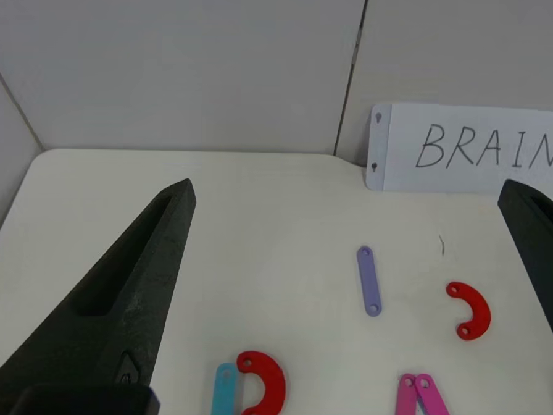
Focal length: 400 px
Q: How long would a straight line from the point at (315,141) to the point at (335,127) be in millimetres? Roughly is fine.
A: Roughly 37 millimeters in a straight line.
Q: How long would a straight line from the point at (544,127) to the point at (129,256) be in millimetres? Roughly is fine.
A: Roughly 619 millimeters in a straight line.
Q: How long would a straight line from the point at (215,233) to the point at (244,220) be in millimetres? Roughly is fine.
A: Roughly 39 millimeters in a straight line.
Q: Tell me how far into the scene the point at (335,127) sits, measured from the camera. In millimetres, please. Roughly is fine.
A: Roughly 546 millimeters.
